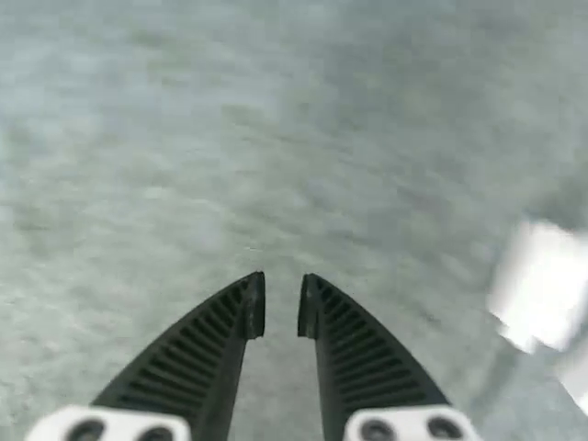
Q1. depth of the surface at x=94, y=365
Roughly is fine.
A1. The camera is 227 mm from the surface at x=94, y=365.

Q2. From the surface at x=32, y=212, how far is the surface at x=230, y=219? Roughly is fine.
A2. Somewhere around 98 mm.

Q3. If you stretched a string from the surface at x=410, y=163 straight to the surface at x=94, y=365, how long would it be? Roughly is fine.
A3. Around 199 mm.

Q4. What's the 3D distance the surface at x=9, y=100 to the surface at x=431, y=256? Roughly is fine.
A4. 217 mm or so.

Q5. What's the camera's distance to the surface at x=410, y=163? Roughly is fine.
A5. Roughly 201 mm from the viewpoint.

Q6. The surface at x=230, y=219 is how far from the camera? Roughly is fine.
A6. About 207 mm from the camera.

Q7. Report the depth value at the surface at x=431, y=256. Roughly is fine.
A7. Roughly 213 mm.

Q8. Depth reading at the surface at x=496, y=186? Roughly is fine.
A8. 204 mm, roughly.

